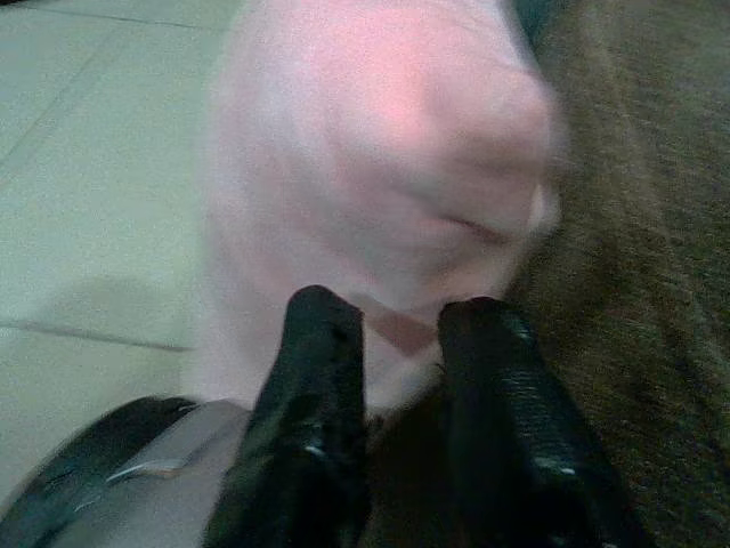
Range to the spot at [61, 107]? Round it.
0.68m
Range to the spot at [7, 212]? Round it.
0.56m
Range to the spot at [81, 94]? Round it.
0.70m
Range to the spot at [47, 102]? Round it.
0.69m
Range to the spot at [130, 30]? Round it.
0.79m
Range to the spot at [83, 96]? Round it.
0.70m
